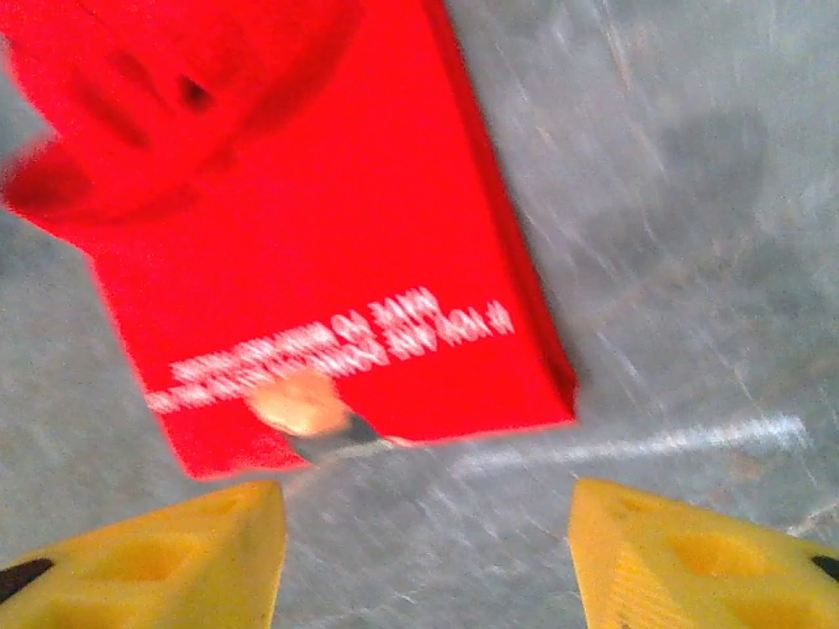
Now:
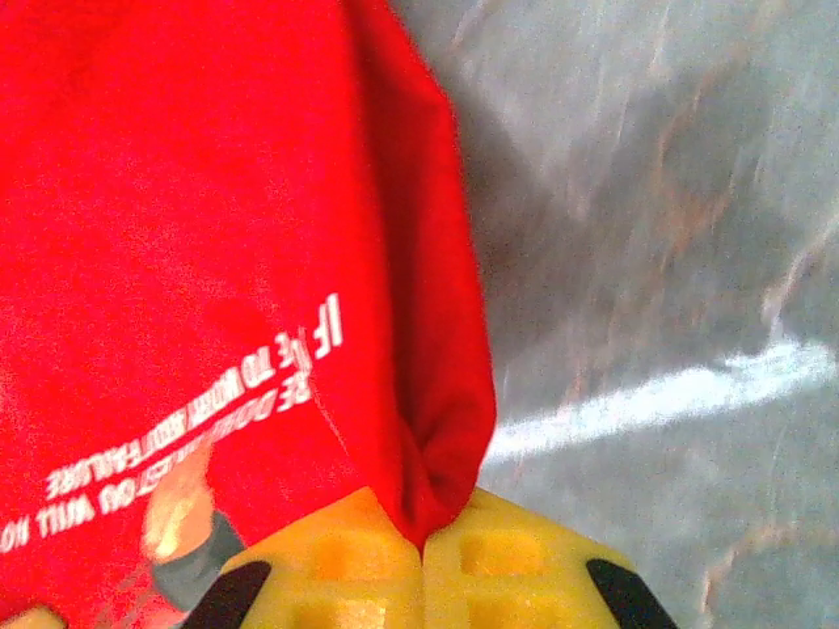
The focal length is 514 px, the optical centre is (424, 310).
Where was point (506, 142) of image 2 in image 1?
[624, 389]
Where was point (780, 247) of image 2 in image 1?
[805, 503]
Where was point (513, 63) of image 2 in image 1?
[638, 344]
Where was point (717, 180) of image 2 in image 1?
[769, 453]
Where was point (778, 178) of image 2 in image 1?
[809, 464]
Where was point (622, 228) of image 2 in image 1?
[697, 463]
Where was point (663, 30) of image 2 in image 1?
[747, 358]
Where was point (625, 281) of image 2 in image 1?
[694, 495]
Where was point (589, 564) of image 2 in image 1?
on the gripper
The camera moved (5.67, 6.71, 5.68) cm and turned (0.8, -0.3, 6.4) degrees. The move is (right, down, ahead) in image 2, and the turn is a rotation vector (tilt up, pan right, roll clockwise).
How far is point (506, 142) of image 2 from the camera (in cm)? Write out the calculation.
Match in image 1: (624, 389)
Lens distortion: small
Without the rotation = (624, 389) rotated by (-0.8, 0.3, -6.4) degrees = (635, 373)
Parallax in y = 373 − 142 = 231 px
Pixels from centre = 373 − 310 = 63 px
Depth = (focal length × move down − pixels from centre × move ahead) / parallax = (514 × 6.71 − 63 × 5.68) / 231 = (3448.94 − 357.84) / 231 = 3091.1 / 231 = 13.4 cm
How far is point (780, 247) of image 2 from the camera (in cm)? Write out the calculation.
Match in image 1: (805, 503)
Lens distortion: small
Without the rotation = (805, 503) rotated by (-0.8, 0.3, -6.4) degrees = (831, 468)
Parallax in y = 468 − 247 = 221 px
Pixels from centre = 468 − 310 = 158 px
Depth = (focal length × move down − pixels from centre × move ahead) / parallax = (514 × 6.71 − 158 × 5.68) / 221 = (3448.94 − 897.44) / 221 = 2551.5 / 221 = 11.5 cm
